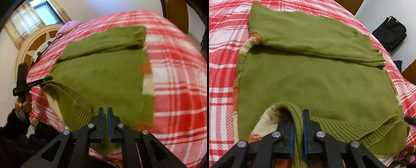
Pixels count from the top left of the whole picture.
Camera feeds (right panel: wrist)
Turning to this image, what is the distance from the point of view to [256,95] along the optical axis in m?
0.121

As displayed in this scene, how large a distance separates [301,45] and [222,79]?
14.1cm

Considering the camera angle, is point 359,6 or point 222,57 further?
point 359,6

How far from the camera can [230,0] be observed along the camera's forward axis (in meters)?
0.262

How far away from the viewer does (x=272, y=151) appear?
0.060 metres

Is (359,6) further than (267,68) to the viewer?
Yes

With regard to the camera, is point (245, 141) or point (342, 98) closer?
point (245, 141)

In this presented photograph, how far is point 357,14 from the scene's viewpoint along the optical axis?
234.5cm

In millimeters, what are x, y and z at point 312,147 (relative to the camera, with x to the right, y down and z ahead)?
(1, 44, 70)

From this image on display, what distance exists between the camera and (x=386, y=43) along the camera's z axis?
61.45 inches

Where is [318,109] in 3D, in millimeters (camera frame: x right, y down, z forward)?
(9, 35, 149)

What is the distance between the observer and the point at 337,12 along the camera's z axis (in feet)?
1.797

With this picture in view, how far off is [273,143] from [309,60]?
5.98 inches

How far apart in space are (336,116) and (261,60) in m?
0.136

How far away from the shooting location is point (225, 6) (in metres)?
0.226

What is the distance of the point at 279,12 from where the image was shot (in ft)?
0.876

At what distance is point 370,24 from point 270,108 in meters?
2.758

